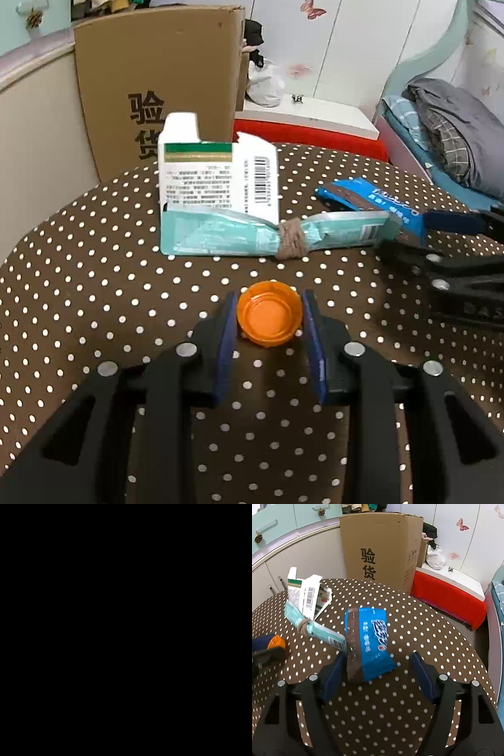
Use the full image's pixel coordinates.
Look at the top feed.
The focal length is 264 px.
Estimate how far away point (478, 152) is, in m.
0.766
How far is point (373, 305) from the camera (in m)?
0.147
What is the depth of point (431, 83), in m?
1.030
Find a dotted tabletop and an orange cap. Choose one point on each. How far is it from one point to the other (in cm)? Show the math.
Dotted tabletop: pixel (52, 290), depth ~ 11.6 cm
Orange cap: pixel (269, 314), depth ~ 12.0 cm
Gap across the image ~ 13.0 cm
Depth gap = 12.0 - 11.6 = 0.4 cm
Straight-line distance = sqrt(gap across the image**2 + depth gap**2) = sqrt(13.0**2 + 0.4**2) = 13.0 cm
